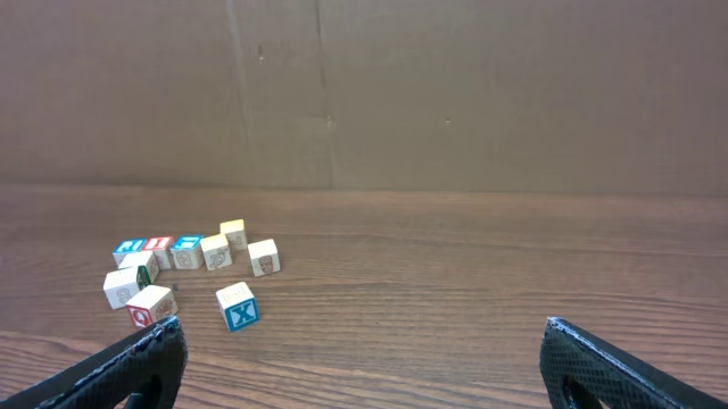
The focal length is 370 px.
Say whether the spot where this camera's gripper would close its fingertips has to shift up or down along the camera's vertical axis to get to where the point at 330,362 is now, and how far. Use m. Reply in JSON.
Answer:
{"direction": "down", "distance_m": 0.103}

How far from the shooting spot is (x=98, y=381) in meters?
0.065

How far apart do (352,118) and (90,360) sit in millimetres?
563

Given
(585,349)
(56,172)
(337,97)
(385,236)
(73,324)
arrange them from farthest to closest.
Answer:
(56,172) → (337,97) → (385,236) → (73,324) → (585,349)

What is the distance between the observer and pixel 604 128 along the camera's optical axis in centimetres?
54.0

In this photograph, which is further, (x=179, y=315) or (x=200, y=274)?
(x=200, y=274)

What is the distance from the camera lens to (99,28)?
624 mm

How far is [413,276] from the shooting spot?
420 mm

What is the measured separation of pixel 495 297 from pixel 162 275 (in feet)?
1.270

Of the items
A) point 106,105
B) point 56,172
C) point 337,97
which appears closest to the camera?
point 337,97

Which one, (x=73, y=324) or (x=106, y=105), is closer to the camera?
(x=73, y=324)

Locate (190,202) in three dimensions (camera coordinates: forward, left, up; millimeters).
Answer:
(646, 299, 0)

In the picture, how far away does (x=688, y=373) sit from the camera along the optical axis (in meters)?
0.288

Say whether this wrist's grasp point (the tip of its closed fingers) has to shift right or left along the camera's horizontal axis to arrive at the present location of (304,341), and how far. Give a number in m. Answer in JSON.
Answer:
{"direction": "left", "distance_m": 0.052}

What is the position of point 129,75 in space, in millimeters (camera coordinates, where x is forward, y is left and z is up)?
(650, 412, 227)

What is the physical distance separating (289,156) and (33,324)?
15.92 inches

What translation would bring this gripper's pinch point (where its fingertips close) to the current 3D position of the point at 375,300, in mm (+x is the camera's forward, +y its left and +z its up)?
(290, -16, -67)

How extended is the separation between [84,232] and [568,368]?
2.213 feet

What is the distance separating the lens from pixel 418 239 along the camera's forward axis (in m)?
0.491

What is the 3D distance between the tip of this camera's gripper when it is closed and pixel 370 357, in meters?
0.246

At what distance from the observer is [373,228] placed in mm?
524

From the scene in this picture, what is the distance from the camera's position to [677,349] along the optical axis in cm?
30.8

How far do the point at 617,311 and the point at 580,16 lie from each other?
383 mm

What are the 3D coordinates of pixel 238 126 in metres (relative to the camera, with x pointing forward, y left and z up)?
(0.648, 0.215, 0.134)

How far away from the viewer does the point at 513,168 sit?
58.9 cm

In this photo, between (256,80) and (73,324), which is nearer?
(73,324)

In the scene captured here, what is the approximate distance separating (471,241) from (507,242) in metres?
0.045
